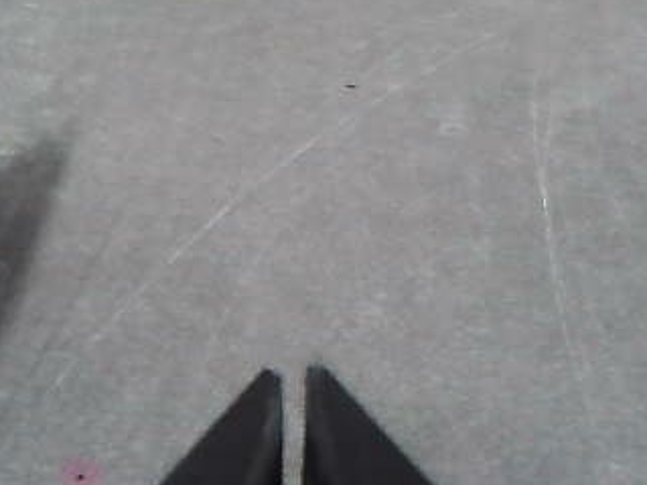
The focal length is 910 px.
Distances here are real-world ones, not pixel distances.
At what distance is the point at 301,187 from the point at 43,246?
107mm

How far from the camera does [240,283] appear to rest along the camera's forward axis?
0.322 m

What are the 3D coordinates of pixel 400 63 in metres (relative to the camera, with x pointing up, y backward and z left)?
(0.095, -0.482, -0.041)

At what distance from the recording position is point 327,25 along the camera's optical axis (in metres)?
0.508

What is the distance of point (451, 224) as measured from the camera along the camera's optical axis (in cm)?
36.9

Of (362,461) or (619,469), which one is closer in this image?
(362,461)

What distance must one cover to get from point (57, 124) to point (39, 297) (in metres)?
0.111

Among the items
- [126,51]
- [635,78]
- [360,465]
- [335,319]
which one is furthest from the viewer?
[635,78]

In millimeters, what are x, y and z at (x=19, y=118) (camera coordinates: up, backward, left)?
(53, -386, 131)

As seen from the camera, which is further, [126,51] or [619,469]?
[126,51]

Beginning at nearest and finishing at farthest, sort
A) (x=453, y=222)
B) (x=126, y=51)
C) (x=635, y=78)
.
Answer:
1. (x=453, y=222)
2. (x=126, y=51)
3. (x=635, y=78)

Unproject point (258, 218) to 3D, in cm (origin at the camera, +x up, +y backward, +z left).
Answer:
(0.9, -35.4, 2.5)

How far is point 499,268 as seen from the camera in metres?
0.350

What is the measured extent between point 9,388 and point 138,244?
0.258 ft

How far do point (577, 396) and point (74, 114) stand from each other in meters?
0.237

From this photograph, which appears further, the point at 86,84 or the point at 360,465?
the point at 86,84

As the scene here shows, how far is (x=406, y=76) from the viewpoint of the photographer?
0.469 meters

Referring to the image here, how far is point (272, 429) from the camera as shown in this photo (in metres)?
0.104

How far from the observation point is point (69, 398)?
270 mm

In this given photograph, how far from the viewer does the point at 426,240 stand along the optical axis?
358mm

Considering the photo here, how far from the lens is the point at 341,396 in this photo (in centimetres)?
11.2

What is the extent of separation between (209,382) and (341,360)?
0.144 ft
